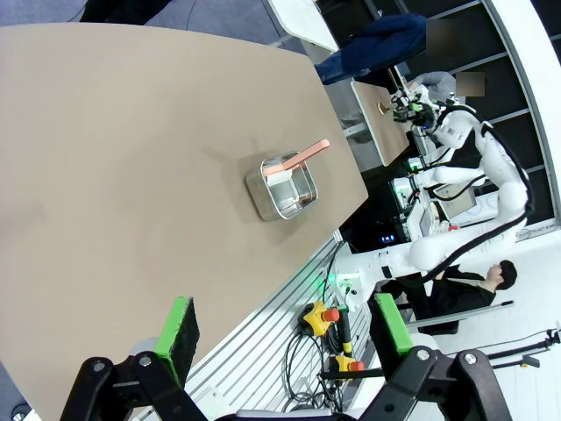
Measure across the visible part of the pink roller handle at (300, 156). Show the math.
Real size ≈ 14.3 cm
Opposite edges: (263, 175), (329, 143)
Apparent size = sqrt((329 - 263)^2 + (175 - 143)^2) = 73 px
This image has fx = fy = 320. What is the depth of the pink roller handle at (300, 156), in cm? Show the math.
Distance = focal length * real size / apparent size = 320 * 14.3 / 73 = 62.7 cm
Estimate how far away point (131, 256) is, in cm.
40.6
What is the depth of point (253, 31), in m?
2.492
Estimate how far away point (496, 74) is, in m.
3.006
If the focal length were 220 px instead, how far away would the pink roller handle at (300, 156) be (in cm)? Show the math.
Distance = focal length * real size / apparent size = 220 * 14.3 / 73 = 43.1 cm
